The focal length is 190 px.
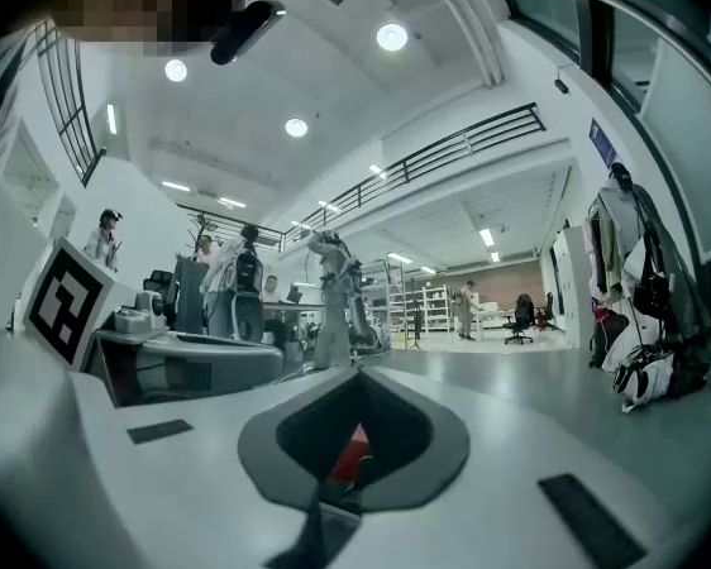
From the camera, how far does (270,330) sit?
108.26 inches

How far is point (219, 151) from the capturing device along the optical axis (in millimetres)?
3765

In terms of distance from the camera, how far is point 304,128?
351.6 centimetres

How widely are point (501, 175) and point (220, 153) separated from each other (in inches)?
247.05

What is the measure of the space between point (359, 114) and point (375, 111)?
1.086ft

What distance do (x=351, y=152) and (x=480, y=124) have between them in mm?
3025

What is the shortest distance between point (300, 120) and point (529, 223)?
18.369 ft

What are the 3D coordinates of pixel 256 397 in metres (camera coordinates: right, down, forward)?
(-0.041, 0.047, 0.068)

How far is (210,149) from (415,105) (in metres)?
5.135

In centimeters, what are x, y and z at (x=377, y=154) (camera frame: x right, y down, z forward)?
(51.0, -303.7, 390.4)

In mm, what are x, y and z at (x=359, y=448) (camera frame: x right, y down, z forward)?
(4, 202, 197)

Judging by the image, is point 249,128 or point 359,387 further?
point 249,128

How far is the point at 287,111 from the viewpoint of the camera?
3079 mm

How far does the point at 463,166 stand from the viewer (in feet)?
7.602

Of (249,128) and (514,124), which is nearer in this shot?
(514,124)

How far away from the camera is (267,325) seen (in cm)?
274.8

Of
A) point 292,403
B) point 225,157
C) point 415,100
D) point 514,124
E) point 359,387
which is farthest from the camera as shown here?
point 225,157

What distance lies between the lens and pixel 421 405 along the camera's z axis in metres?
0.066

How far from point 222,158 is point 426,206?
5432mm

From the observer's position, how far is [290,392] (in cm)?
7.6

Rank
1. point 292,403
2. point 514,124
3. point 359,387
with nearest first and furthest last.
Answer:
point 292,403
point 359,387
point 514,124

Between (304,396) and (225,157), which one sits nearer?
(304,396)

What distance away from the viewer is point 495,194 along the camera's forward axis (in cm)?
254.7
